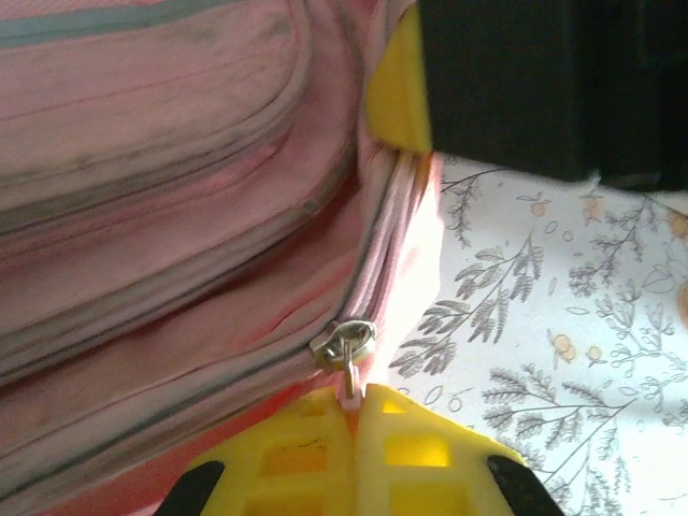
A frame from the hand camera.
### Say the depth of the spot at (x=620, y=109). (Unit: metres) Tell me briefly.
Roughly 0.075 meters.

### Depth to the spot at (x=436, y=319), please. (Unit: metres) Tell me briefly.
About 0.196 meters.

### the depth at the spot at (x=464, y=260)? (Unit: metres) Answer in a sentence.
That's 0.209 meters.

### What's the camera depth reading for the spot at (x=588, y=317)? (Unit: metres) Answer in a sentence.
It's about 0.220 meters away.

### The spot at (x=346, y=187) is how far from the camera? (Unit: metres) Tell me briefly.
Somewhere near 0.126 meters.

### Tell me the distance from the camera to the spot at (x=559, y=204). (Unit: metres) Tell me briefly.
Somewhere near 0.237 meters.

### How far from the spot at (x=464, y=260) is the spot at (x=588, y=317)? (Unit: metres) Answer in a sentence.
The distance is about 0.076 meters.

